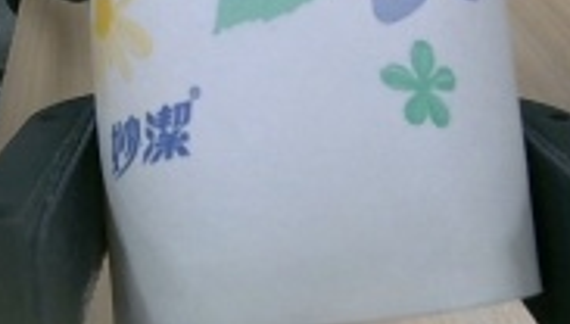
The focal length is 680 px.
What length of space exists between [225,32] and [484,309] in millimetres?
141

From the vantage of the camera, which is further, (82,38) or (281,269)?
(82,38)

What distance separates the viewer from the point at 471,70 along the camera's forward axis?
0.233ft

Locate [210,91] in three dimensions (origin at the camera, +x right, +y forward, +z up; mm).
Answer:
(-7, 66, 7)

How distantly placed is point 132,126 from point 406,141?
0.092 feet

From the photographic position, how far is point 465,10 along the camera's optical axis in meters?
0.071

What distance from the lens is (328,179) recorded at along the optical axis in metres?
0.065

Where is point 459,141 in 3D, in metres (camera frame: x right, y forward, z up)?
(0.017, 0.069, 0.002)

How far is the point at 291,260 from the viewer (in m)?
0.065

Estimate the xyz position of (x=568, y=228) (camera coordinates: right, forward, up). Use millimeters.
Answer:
(31, 76, -7)

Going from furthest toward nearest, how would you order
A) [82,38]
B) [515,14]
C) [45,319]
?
[82,38] → [515,14] → [45,319]

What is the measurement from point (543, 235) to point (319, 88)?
0.035 metres

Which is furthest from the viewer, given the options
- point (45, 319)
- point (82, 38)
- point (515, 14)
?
point (82, 38)

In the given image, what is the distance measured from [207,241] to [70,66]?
23.3 centimetres

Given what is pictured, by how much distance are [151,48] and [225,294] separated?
1.01 inches

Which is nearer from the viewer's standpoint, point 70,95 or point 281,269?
point 281,269

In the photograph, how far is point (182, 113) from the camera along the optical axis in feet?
0.219

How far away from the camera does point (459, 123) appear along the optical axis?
0.069 m

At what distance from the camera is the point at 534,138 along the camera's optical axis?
0.275 feet

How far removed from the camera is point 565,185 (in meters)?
0.076

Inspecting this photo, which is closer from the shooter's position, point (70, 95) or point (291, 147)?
point (291, 147)

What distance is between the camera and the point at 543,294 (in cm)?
8.4

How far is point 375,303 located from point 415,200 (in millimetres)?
10
